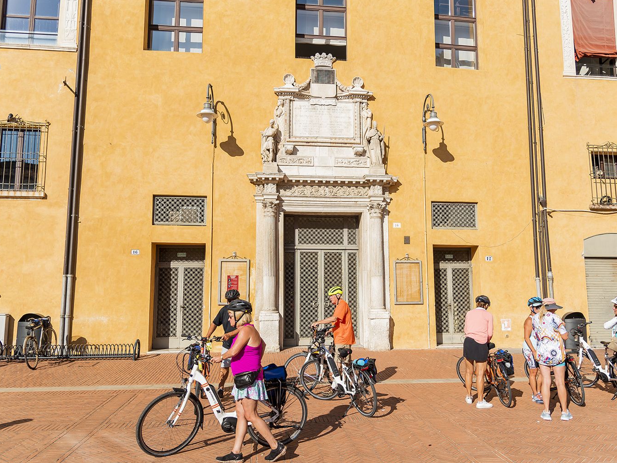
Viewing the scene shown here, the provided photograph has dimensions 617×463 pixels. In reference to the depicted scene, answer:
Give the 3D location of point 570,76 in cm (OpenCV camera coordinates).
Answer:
(780, -461, 1439)

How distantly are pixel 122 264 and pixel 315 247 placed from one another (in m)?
4.95

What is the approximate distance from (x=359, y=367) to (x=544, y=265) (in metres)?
8.77

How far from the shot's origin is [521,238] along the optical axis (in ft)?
44.8

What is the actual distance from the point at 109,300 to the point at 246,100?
20.6 ft

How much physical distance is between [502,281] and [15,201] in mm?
12817

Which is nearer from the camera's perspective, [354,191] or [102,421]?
[102,421]

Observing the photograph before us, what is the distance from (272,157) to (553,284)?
845 cm

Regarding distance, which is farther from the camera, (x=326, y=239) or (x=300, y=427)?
(x=326, y=239)

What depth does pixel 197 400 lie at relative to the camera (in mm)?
5573

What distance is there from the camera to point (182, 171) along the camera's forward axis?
13.1 m

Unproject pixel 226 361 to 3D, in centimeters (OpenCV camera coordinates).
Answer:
(-84, 134, 520)

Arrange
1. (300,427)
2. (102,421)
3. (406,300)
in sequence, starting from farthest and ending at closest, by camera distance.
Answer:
(406,300) > (102,421) > (300,427)

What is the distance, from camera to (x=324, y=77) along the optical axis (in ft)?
44.8

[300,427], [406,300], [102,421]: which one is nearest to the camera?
[300,427]

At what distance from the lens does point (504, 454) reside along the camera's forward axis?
5.43 metres

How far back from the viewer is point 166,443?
18.0ft

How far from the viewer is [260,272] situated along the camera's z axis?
12.8 metres

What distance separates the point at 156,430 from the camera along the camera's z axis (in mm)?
5426

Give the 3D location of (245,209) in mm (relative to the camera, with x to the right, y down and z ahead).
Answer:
(-1641, -582, 13064)

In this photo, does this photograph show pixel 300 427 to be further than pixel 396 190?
No

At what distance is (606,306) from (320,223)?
8.45m

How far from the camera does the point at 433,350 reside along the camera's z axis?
12.8 meters
